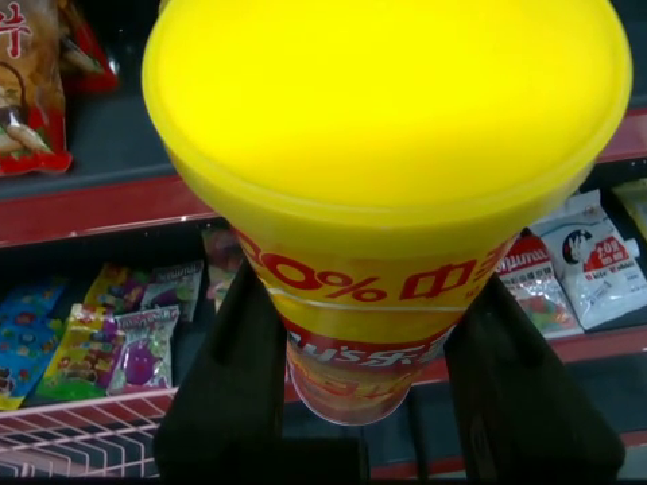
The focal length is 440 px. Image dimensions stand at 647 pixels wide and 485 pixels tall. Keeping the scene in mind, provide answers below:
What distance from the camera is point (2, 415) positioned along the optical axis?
2.236ft

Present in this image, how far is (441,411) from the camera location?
3.218 ft

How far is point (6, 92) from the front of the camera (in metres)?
0.374

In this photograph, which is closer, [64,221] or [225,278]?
[64,221]

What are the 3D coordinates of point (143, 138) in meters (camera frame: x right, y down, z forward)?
(-0.162, -0.094, 0.399)

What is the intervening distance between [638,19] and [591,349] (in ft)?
1.521

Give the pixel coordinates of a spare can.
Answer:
(388,148)

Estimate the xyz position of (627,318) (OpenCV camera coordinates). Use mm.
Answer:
(473, 119, 670)

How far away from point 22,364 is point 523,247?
0.868 meters

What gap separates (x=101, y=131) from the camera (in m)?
0.421

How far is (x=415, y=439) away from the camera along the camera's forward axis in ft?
3.116

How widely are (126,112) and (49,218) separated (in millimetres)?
136

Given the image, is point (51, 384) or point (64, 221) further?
point (51, 384)

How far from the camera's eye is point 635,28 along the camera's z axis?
1.398ft

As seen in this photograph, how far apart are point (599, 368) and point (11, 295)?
50.48 inches

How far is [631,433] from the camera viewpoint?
94.9 cm

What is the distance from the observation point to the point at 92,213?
0.369 meters

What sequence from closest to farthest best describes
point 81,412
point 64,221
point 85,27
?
point 64,221 → point 85,27 → point 81,412
